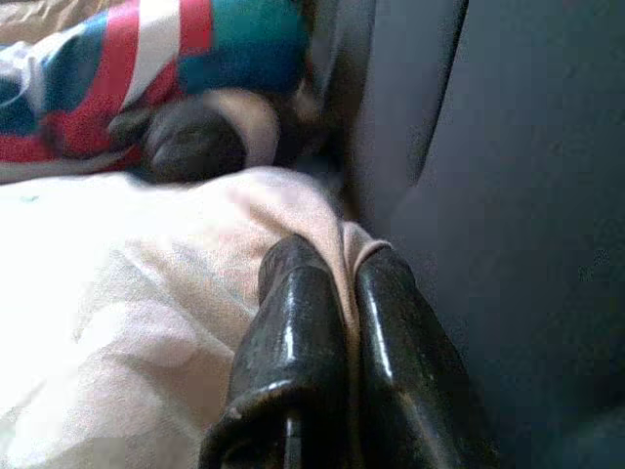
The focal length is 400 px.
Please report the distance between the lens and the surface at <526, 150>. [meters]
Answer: about 0.234m
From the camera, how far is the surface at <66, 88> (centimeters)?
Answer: about 52.3cm
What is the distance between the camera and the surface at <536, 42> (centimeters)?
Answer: about 22.9cm
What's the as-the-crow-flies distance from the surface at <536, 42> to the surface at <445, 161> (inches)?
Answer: about 4.5in
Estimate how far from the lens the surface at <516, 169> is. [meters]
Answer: about 0.243m
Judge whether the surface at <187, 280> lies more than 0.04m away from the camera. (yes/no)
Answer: yes
